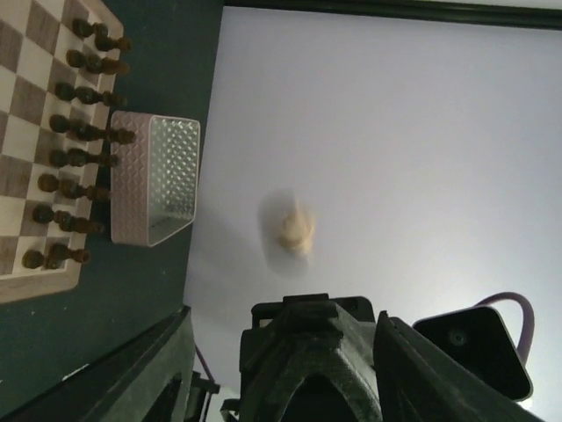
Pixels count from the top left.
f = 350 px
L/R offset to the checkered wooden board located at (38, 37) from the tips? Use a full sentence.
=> To line the gripper up with the checkered wooden board located at (38, 37), it needs to move 7.8 inches to the left.
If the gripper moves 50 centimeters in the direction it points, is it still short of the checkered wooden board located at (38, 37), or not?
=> no
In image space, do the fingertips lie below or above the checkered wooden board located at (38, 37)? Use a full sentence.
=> In the picture, the fingertips are below the checkered wooden board located at (38, 37).
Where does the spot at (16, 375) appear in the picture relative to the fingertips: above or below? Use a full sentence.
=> In the picture, the spot at (16, 375) is below the fingertips.
